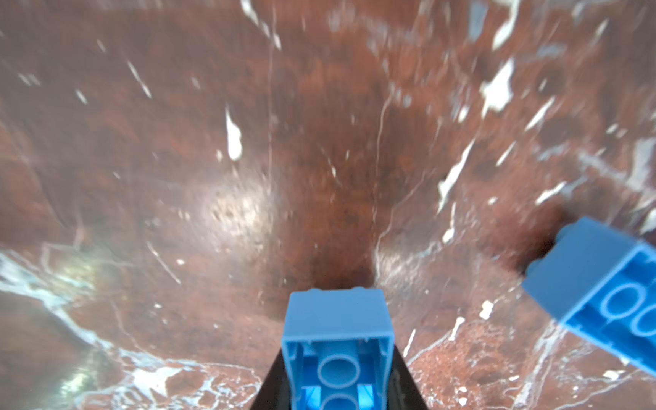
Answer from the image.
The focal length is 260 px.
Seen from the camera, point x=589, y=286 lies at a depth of 7.5 centimeters.
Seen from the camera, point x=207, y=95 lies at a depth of 7.9 centimeters.
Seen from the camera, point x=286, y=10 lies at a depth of 7.2 centimeters.
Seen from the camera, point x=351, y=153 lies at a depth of 8.4 centimeters.
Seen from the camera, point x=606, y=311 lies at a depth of 7.9 centimeters.
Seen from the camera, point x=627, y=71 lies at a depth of 7.5 centimeters.
